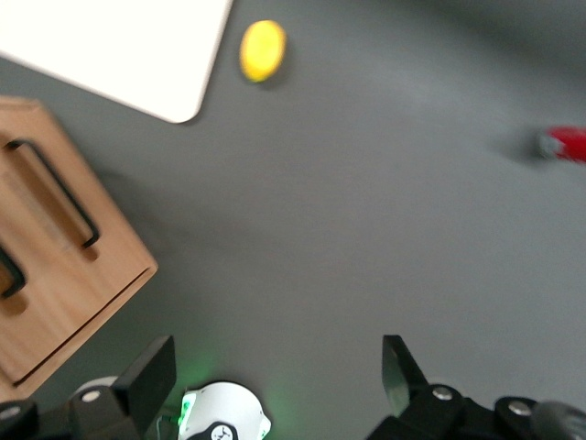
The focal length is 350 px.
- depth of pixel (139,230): 0.634 m
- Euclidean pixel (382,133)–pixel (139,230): 0.455 m
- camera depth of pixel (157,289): 0.667 m
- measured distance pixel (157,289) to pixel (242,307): 0.163 m
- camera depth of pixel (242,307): 0.671 m
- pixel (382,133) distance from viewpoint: 0.568 m
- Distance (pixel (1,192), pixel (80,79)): 0.234 m
